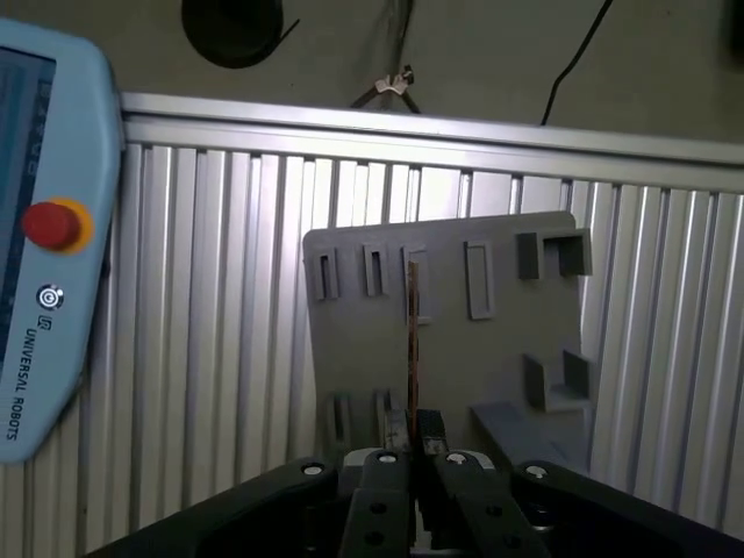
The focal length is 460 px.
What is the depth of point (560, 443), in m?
0.363
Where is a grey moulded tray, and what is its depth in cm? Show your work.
Location: (500, 342)
Edges: (314, 356), (579, 340)
Apparent size = √((579 − 314)² + (356 − 340)²) = 265 px
Physical size ≈ 20.4 cm
Depth = focal length × physical size ÷ apparent size = 460 × 20.4 ÷ 265 = 35.4 cm
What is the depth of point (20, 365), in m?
0.307
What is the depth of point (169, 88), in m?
1.094
